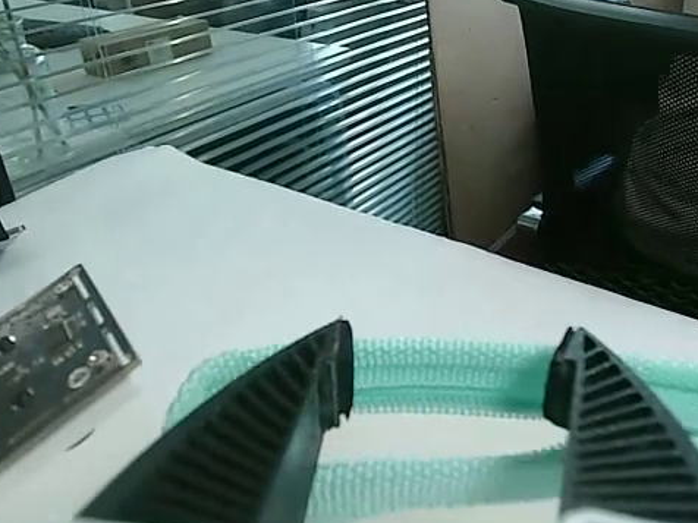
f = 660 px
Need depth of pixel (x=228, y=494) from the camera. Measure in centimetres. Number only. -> 9.3
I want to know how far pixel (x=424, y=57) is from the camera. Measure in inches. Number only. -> 52.4
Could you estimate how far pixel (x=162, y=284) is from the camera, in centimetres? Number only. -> 54.9
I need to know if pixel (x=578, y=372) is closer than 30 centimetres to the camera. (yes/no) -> yes
